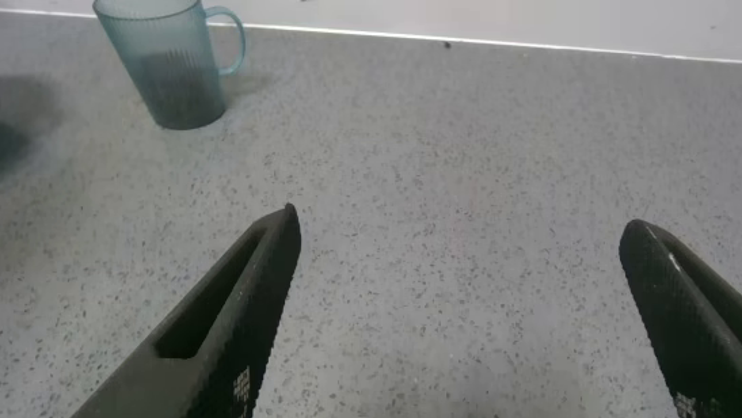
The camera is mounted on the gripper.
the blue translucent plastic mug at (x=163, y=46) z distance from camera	15 inches.
